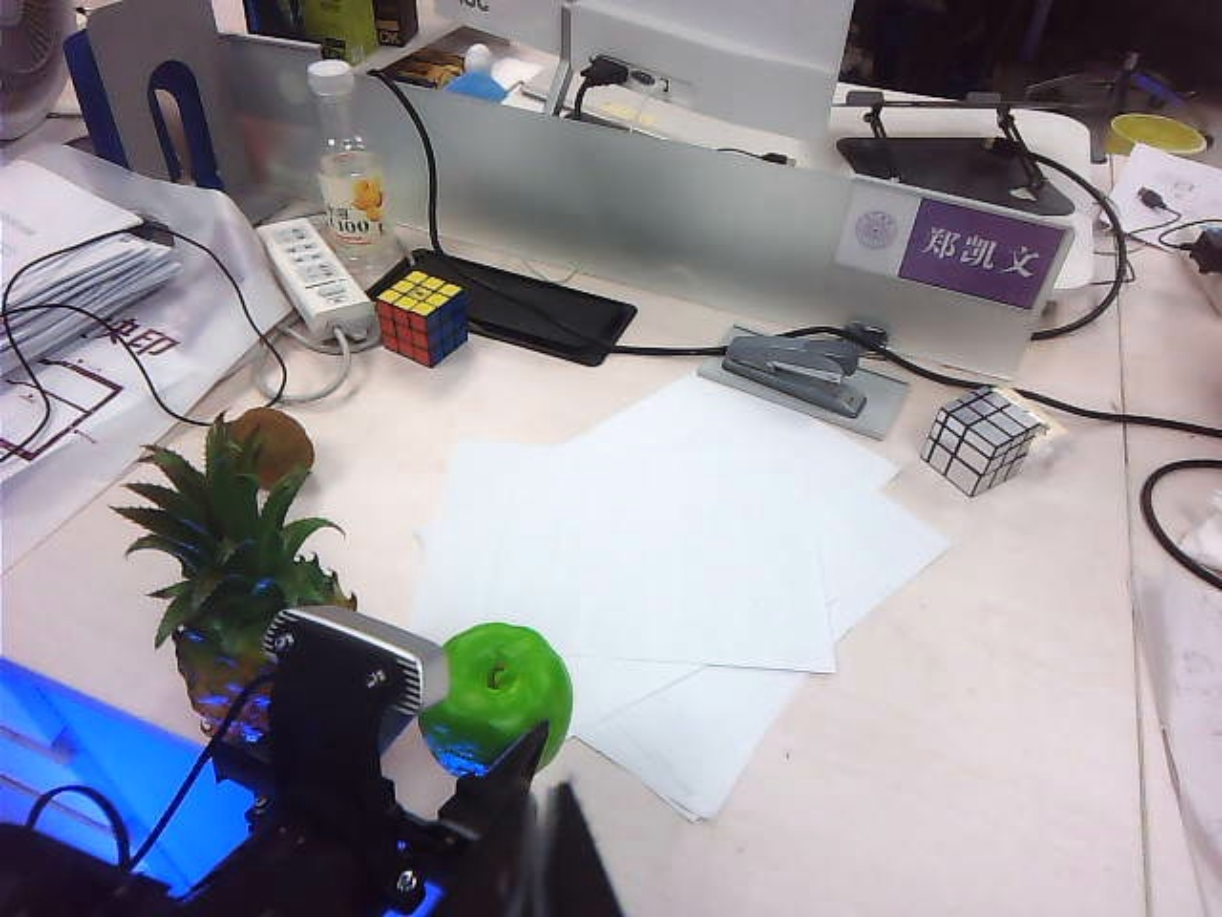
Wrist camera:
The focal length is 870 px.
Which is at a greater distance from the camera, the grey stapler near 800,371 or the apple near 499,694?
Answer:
The grey stapler
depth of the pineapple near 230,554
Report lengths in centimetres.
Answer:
About 41.2 cm
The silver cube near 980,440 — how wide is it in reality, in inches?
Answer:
About 3.4 in
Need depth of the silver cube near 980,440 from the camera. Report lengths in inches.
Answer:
About 27.5 in
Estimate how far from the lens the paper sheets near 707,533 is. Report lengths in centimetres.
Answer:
About 68.2 cm
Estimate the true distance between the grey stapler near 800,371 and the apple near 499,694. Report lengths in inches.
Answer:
About 18.5 in
